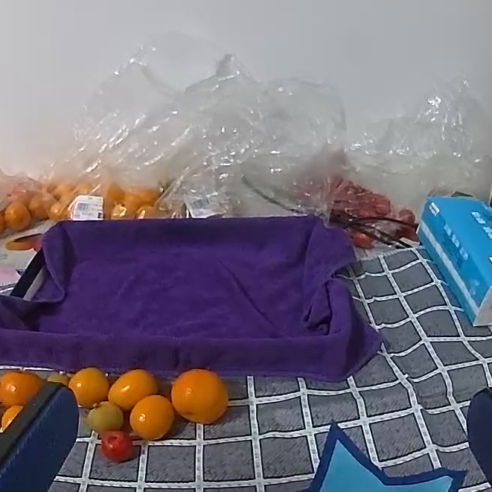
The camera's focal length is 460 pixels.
### Measure the width of the orange at (x=199, y=393) from the image.
(1) 0.006 m (2) 0.042 m (3) 0.022 m (4) 0.012 m
2

### Does the orange at (x=199, y=393) or the purple towel at (x=246, y=295) sit farther from the camera?
(1) the purple towel (2) the orange
1

